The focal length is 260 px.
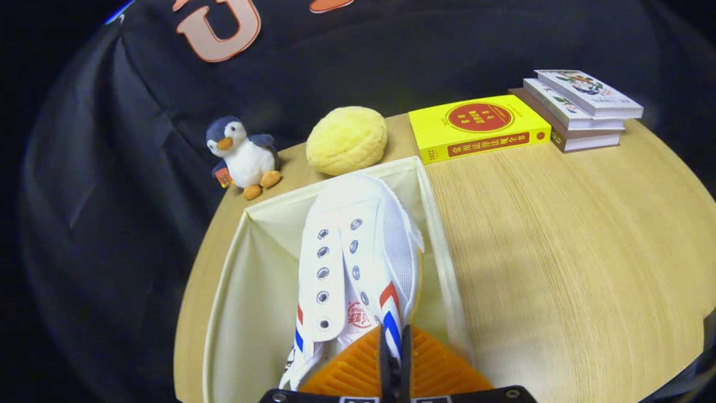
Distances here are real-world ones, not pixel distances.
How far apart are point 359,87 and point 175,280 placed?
970 millimetres

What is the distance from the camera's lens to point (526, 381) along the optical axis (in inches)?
6.18

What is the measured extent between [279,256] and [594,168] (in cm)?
51.8

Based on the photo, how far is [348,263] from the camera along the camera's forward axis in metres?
0.152

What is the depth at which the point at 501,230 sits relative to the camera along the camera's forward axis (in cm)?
30.7

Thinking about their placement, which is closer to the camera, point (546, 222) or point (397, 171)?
point (397, 171)

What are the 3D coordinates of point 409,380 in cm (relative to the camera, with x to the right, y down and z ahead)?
(1.8, 8.1, 7.8)

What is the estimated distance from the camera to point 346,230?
0.549ft

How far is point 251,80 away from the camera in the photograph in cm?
67.8

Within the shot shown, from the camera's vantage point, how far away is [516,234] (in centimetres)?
29.3

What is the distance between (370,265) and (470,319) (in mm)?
183

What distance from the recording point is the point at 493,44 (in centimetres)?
50.3

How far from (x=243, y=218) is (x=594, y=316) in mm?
410

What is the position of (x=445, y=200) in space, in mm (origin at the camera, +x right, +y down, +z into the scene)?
(133, -3, 381)

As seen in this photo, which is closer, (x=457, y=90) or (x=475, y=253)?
(x=475, y=253)

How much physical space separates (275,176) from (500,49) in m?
0.693

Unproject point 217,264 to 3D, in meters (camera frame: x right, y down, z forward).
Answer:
(-0.294, 0.138, 0.469)

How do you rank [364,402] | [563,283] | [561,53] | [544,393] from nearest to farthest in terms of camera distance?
[364,402]
[544,393]
[563,283]
[561,53]

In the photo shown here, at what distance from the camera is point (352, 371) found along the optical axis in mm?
90

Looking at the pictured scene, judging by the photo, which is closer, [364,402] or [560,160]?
[364,402]

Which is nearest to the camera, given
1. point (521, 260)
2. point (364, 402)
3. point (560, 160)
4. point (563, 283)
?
point (364, 402)

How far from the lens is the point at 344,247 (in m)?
0.160

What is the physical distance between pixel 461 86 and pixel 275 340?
764mm
